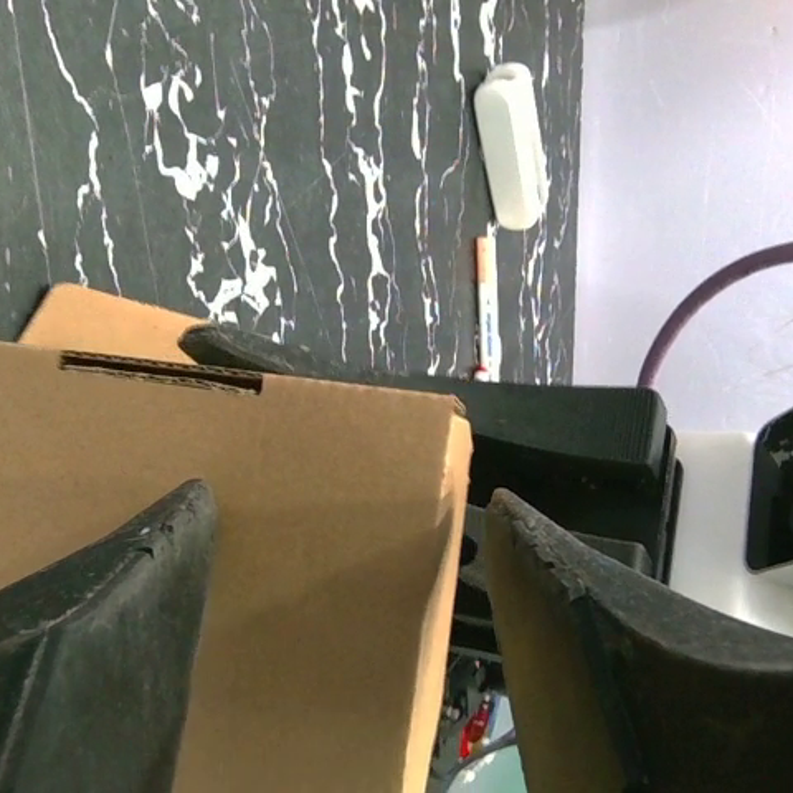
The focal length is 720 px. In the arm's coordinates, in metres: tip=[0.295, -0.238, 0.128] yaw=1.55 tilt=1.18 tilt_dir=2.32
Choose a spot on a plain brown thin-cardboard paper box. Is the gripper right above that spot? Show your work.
Plain brown thin-cardboard paper box: at (56, 438)
Going straight down, the gripper lands at: (346, 488)
Error right in the image ≈ -0.021 m
Error up in the image ≈ 0.008 m
Image right, in the arm's axes = (cos(yaw), sin(yaw)) = (cos(1.55), sin(1.55)) = (0.021, 1.000)
Image up, in the arm's axes = (-sin(yaw), cos(yaw)) = (-1.000, 0.021)
Move = error right × image right + error up × image up = -0.021 × (0.021, 1.000) + 0.008 × (-1.000, 0.021) = (-0.008, -0.021) m
New position = tip + move = (0.295, -0.238) + (-0.008, -0.021) = (0.287, -0.259) m
Distance to move = √((-0.008)² + (-0.021)²) = 0.022 m
Lined up (within 0.02 m)? 0.022 ≥ 0.02, so no
